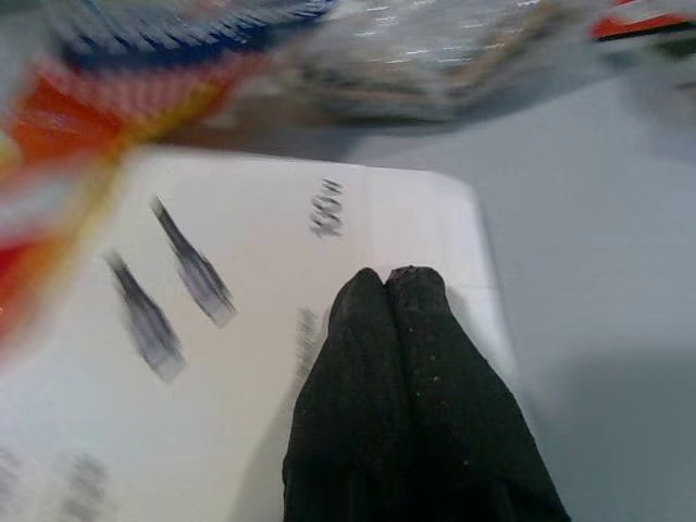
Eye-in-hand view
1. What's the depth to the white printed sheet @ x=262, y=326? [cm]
10.5
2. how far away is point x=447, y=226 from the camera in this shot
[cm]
13.1
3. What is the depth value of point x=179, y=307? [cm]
10.8
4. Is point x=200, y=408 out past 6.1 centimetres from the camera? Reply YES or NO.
YES
